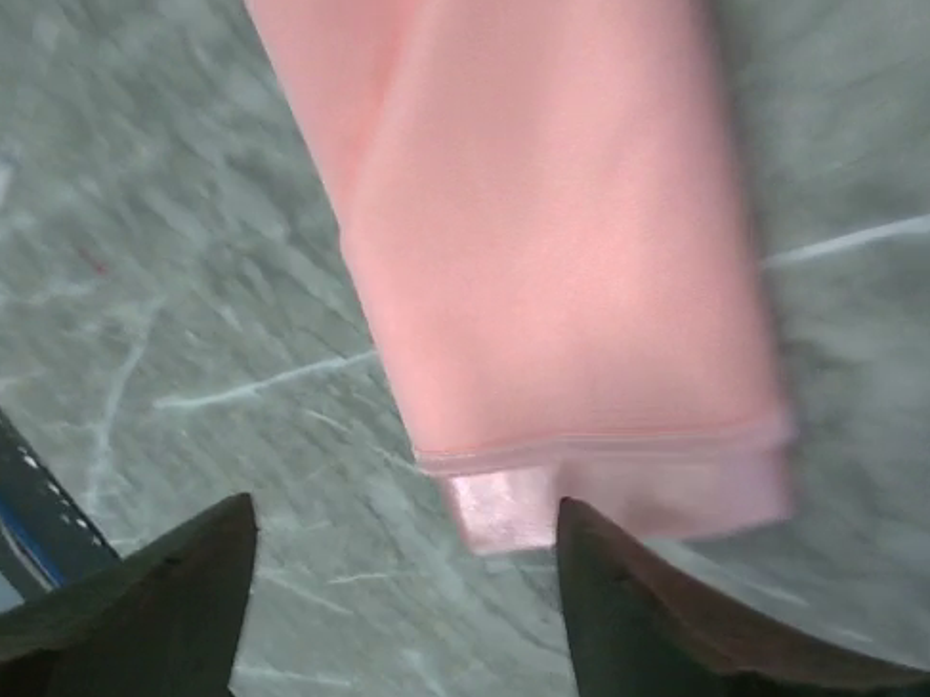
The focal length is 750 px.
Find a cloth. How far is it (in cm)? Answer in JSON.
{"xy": [514, 130], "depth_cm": 14.1}
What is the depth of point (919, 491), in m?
0.154
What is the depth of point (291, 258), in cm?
21.5
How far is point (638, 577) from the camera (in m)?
0.100
